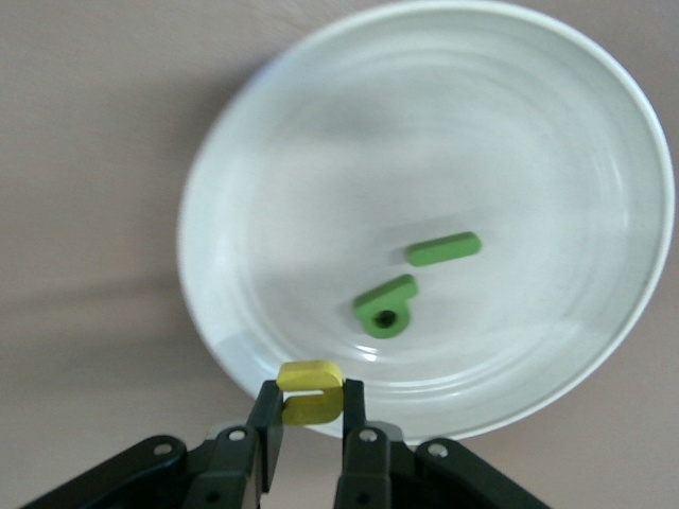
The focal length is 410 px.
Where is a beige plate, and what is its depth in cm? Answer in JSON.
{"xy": [509, 127], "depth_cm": 16.4}
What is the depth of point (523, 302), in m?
0.199
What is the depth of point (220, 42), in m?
0.155
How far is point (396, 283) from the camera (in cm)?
19.1
